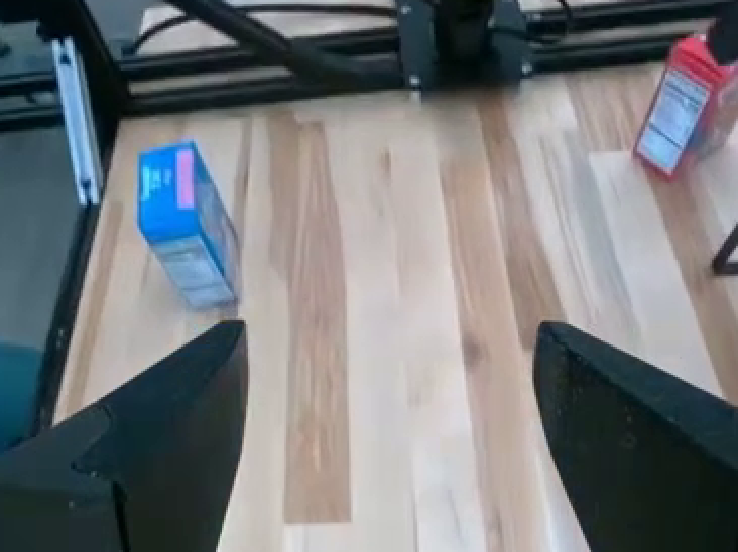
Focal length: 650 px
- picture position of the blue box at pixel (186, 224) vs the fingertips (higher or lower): higher
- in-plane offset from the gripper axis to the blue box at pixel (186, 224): 11.7 cm to the left, 9.4 cm down
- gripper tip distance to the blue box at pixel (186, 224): 36.7 cm
